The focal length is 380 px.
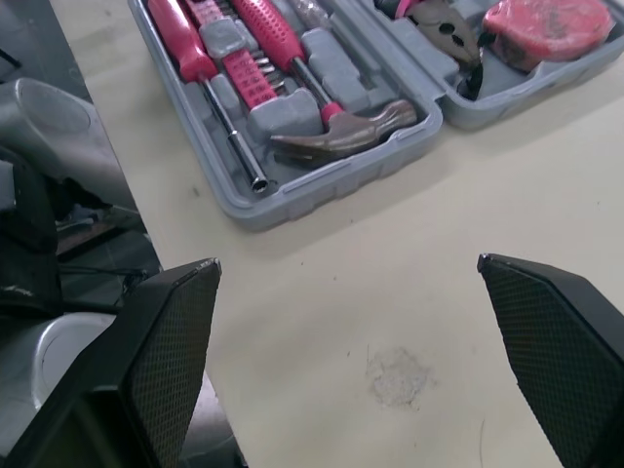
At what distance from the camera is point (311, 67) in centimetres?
22.1

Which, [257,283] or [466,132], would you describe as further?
[466,132]

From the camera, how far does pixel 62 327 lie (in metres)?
0.236

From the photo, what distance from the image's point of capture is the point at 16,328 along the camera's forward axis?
23.4cm

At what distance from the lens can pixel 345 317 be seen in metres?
0.164

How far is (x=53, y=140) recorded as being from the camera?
1.057 ft

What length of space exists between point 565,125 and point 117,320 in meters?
0.234

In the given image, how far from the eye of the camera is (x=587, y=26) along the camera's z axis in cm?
20.7

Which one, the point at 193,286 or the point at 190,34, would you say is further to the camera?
the point at 190,34

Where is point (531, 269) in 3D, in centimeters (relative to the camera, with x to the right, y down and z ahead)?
(4.5, 0.8, 8.0)

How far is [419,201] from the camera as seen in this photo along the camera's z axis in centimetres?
18.9

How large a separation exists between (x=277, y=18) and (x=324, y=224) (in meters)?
0.140

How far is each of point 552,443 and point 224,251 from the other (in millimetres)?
143

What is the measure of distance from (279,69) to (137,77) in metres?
0.094

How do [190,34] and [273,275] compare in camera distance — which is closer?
[273,275]

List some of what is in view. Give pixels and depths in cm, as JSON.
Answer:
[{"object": "tool case", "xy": [322, 190], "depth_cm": 18.0}]

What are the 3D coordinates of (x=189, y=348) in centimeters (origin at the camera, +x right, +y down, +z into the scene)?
(-2.6, 2.4, 7.8)

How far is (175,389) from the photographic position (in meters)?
0.070
